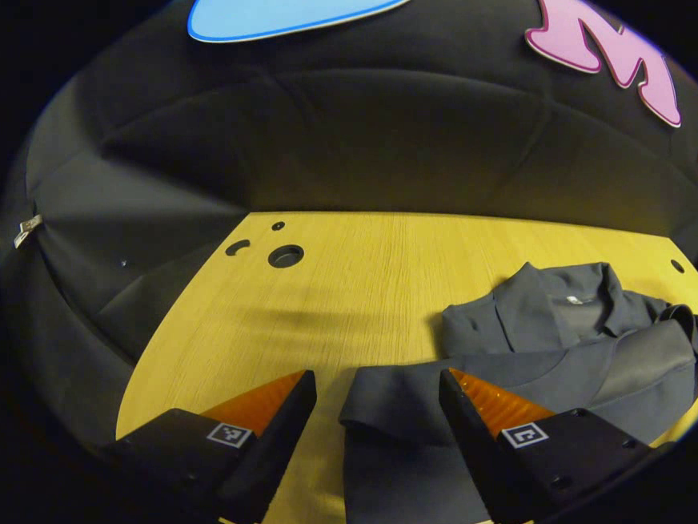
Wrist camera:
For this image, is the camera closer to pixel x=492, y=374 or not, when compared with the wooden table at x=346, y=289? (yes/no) yes
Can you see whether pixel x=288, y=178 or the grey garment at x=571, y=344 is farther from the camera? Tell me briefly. Pixel x=288, y=178, by depth.
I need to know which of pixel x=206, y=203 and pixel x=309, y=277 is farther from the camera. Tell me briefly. I'd go with pixel x=206, y=203.
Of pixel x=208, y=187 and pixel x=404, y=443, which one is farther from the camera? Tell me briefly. That's pixel x=208, y=187.
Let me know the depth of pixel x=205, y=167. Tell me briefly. That's 34.6 cm.
